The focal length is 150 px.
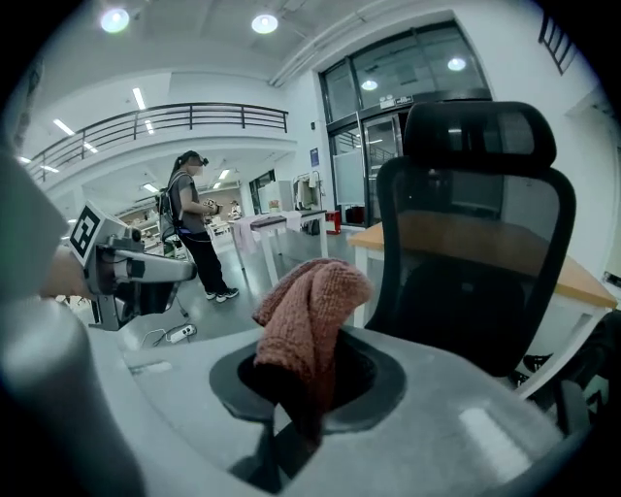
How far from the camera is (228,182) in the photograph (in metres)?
4.711

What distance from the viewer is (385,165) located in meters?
0.332

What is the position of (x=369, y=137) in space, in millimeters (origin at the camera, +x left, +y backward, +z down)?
(-1181, -2481, -2378)

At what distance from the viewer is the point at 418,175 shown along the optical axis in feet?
0.922

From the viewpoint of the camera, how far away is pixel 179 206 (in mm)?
1014

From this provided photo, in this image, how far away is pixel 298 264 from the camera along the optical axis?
2080 millimetres

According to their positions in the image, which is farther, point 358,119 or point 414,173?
point 358,119

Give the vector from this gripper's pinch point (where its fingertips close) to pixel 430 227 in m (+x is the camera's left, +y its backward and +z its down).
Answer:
(-0.277, -0.175, -0.109)

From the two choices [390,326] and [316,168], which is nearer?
[390,326]

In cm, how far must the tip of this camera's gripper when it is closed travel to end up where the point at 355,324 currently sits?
68.5

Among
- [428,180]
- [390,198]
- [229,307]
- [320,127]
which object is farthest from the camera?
[320,127]

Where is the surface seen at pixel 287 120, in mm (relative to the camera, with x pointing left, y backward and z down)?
(708, -3418, -3823)

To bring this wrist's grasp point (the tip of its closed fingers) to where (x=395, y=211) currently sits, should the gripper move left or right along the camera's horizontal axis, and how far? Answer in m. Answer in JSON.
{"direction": "right", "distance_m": 0.216}

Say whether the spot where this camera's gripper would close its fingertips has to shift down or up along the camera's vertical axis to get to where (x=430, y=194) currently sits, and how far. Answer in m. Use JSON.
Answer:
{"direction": "up", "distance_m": 0.185}

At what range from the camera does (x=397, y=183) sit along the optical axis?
12.64 inches

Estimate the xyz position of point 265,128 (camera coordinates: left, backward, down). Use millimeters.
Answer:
(1240, -3144, -3290)

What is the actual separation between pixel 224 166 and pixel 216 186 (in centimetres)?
92.3

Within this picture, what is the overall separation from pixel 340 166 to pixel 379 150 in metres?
1.032

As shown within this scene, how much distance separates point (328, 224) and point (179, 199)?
2792 mm

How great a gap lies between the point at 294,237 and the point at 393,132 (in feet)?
9.980

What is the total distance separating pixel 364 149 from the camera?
8.579 feet

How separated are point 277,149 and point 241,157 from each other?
1.168m

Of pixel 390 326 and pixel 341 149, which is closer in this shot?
pixel 390 326

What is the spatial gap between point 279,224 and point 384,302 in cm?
100.6

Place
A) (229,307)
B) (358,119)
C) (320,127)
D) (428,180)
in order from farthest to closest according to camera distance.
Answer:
(320,127), (358,119), (229,307), (428,180)

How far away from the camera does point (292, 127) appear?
338.9cm

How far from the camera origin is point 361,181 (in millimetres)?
2992
